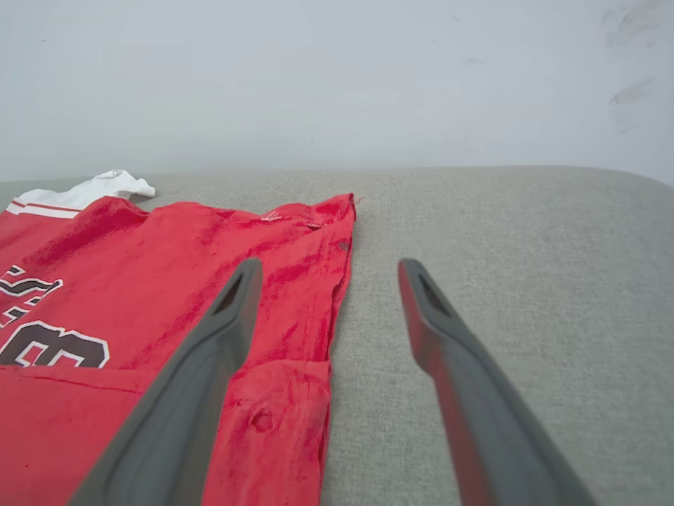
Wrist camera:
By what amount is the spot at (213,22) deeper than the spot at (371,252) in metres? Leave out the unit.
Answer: 0.199
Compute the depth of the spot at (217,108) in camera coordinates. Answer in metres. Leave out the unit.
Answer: 0.545
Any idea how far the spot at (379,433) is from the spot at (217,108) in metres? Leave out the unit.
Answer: 0.538
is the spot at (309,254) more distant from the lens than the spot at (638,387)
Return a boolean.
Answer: True
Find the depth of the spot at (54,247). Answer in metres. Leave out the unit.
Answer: 0.285
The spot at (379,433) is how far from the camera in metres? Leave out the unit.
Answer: 0.170
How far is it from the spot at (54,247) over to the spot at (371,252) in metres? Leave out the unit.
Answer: 0.273
